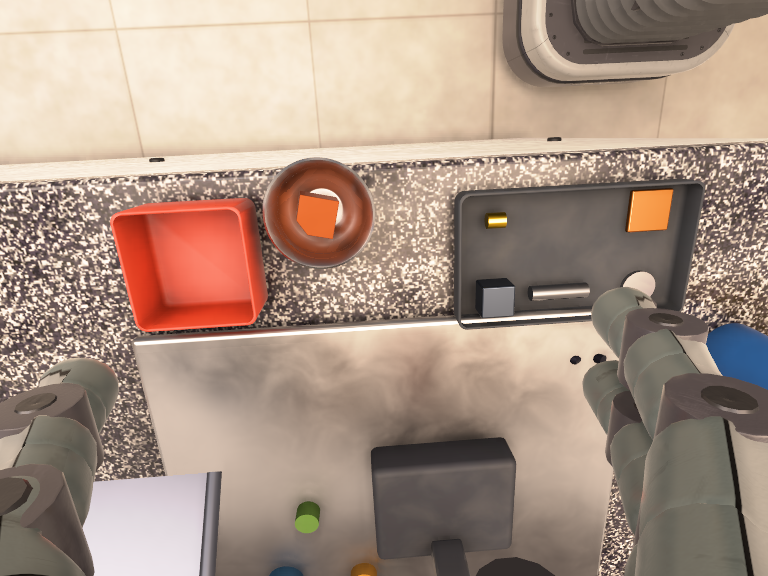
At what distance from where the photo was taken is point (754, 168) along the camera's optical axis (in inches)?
17.73

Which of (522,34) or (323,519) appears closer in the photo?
(323,519)

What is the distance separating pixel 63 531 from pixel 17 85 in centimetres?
155.5

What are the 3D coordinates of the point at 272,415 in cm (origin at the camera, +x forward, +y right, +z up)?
(49.1, -12.4, -14.2)

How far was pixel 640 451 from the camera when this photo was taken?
0.095 meters

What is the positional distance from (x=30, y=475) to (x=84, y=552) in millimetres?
16

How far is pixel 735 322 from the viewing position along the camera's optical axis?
507 mm

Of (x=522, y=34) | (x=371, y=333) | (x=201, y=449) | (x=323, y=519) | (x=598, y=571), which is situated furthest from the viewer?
(x=522, y=34)

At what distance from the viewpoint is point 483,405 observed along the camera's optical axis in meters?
0.502

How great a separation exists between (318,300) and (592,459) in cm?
38.3

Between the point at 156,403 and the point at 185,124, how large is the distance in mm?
1001

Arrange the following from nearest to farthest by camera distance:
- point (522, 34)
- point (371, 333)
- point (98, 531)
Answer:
point (98, 531) < point (371, 333) < point (522, 34)

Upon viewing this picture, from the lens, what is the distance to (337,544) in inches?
21.91

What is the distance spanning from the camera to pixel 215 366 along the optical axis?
0.467 metres

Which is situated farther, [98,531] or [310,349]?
[310,349]

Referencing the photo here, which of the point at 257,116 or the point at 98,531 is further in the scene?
the point at 257,116

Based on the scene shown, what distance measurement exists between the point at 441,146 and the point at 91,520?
0.768 m

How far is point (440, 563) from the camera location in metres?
0.478

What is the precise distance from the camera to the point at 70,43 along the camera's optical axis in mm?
1154

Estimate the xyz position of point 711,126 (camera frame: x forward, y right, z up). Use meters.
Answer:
(1.317, 0.976, 0.481)

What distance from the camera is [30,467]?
7.7 centimetres

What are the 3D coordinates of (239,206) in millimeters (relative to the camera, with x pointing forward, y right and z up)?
(387, -126, 71)

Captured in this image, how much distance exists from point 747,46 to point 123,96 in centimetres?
174.5
